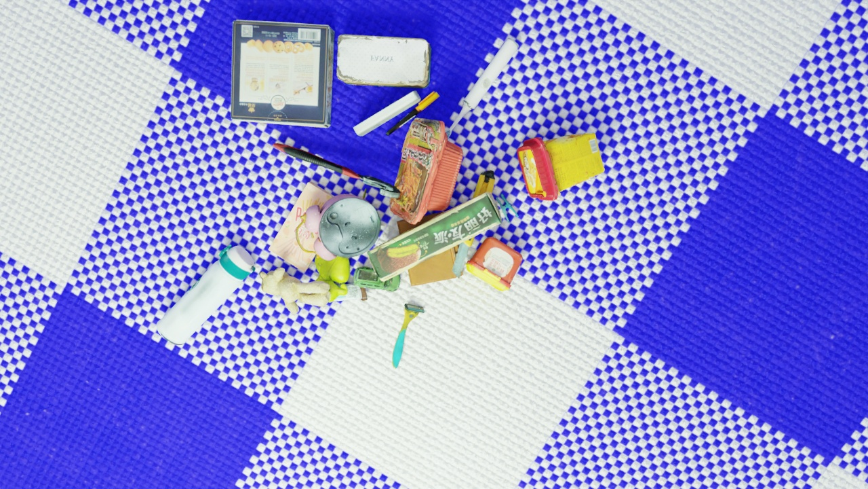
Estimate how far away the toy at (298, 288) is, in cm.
118.7
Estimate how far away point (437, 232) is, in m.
1.091
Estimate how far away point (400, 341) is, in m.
1.216
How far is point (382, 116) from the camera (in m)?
1.147
